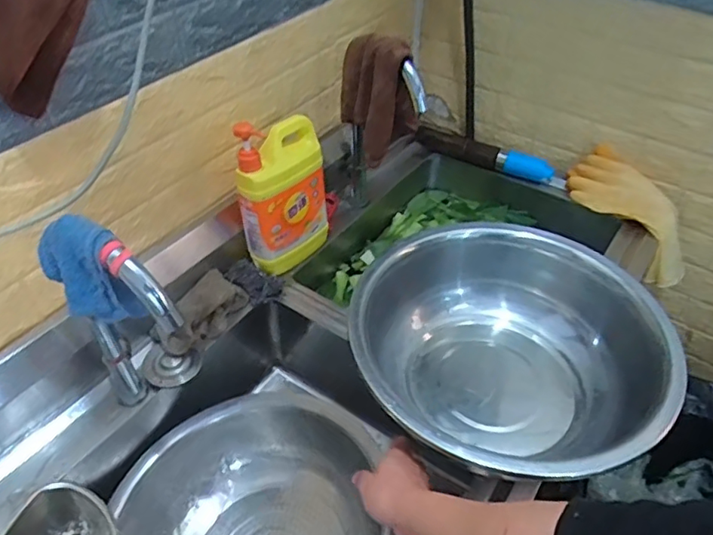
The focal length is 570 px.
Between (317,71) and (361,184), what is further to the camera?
(361,184)

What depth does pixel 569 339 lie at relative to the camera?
0.76 meters

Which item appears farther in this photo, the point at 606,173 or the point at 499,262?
the point at 606,173

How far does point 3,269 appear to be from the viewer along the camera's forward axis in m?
0.63

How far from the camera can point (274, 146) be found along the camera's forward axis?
0.80 m

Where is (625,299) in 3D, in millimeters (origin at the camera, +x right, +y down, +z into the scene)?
(342, 40, 736)

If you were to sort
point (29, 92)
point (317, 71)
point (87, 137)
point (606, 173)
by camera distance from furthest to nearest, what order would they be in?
point (606, 173), point (317, 71), point (87, 137), point (29, 92)

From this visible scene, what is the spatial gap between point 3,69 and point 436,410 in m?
0.60

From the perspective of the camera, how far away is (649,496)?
3.590 ft

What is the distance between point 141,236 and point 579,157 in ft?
2.66

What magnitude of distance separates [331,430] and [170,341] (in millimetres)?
256

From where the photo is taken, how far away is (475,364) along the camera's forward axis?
79.5cm

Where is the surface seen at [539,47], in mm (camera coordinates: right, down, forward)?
(334, -403, 1053)

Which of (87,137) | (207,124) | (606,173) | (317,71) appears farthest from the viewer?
(606,173)

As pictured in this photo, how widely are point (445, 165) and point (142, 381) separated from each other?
74.1 centimetres

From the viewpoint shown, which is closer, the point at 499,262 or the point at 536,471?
the point at 536,471

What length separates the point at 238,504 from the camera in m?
0.81

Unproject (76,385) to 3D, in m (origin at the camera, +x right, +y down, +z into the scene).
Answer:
(-0.380, 0.161, 0.757)

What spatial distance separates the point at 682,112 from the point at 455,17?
0.44 meters

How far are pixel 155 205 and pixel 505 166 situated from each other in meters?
0.67

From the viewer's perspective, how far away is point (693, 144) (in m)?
0.99

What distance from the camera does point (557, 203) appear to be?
1103 millimetres

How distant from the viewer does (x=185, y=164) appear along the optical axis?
78.1 cm
